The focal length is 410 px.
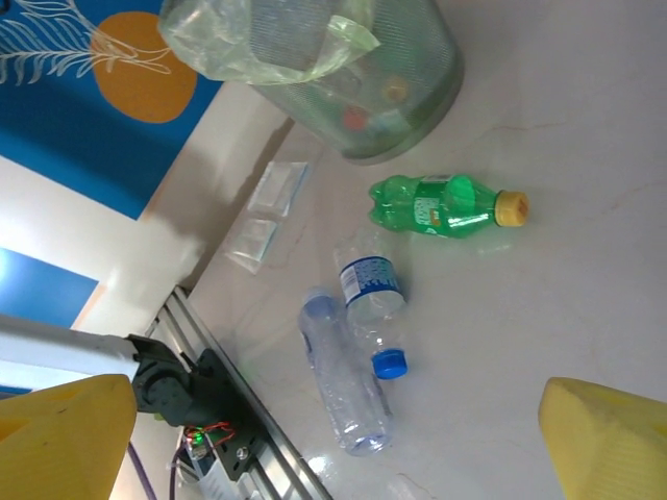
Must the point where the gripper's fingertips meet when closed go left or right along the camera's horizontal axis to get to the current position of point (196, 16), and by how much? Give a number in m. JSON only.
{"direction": "left", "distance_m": 0.117}

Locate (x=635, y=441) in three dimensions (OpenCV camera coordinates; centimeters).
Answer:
(4.9, 3.1, 6.6)

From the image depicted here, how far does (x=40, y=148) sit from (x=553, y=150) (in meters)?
0.674

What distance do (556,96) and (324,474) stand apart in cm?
44.2

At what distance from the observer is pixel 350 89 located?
440mm

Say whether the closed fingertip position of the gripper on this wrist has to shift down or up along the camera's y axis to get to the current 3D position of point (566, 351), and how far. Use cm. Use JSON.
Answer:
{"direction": "down", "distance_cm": 4.3}

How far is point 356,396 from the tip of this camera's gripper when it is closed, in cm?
29.2

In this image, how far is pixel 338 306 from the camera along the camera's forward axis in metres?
0.439

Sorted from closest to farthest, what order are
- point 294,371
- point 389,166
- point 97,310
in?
point 294,371, point 389,166, point 97,310

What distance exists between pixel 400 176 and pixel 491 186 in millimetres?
92

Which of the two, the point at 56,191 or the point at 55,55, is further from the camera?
the point at 56,191

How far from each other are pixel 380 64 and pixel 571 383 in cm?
40.8

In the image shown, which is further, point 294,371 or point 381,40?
point 294,371

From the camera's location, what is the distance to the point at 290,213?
633 millimetres

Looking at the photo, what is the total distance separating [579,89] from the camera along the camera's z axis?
395 millimetres

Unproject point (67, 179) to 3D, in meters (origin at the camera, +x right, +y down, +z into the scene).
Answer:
(-0.408, -0.109, 0.627)

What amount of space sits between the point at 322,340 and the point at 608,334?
24.4 cm

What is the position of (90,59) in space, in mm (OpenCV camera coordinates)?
(-353, -278, 592)

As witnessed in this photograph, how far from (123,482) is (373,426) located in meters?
0.480

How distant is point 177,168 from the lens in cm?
71.6

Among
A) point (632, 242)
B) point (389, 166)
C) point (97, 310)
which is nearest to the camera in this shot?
point (632, 242)

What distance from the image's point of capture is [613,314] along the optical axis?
0.980 feet

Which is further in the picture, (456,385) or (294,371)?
(294,371)

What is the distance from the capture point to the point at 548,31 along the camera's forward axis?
1.481 feet

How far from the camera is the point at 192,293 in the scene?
73.6 cm

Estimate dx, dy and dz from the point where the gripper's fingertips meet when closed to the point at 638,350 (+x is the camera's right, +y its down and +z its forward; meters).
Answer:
(0.211, 0.036, 0.186)

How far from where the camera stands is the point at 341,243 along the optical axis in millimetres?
452
